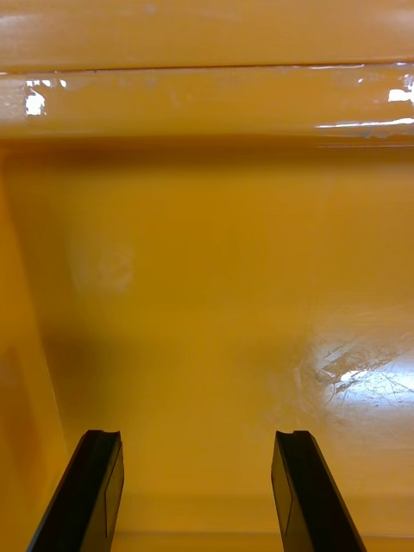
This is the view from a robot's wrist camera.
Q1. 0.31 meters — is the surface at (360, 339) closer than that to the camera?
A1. Yes

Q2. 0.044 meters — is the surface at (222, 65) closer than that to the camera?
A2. No

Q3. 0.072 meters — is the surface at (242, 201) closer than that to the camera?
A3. No

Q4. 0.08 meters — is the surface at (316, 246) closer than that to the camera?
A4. No

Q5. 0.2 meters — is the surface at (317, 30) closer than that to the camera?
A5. Yes

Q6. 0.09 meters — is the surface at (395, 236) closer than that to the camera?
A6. No

